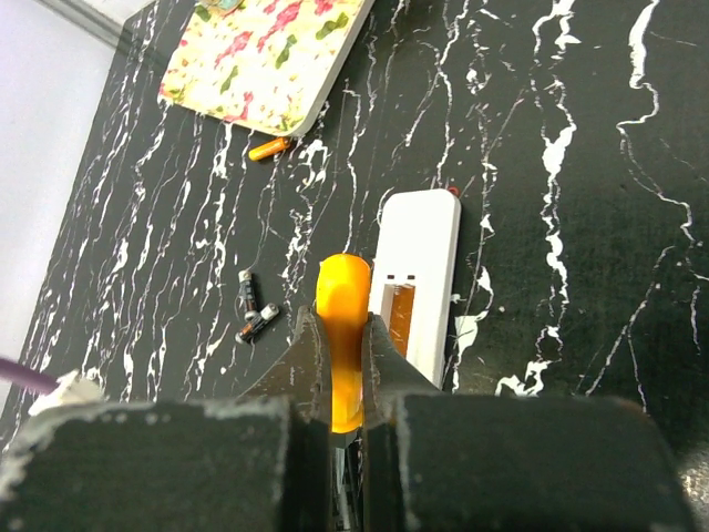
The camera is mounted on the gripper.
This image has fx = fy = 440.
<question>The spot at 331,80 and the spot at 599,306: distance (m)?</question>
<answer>around 0.264 meters</answer>
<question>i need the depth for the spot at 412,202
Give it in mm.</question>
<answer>around 264 millimeters</answer>
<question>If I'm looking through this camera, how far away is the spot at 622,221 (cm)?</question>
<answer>around 20.8 centimeters</answer>
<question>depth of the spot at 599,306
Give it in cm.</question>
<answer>around 20.4 centimeters</answer>
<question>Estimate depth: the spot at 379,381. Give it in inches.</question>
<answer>around 3.5 inches</answer>
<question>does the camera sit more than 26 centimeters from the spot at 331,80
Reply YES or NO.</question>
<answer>YES</answer>
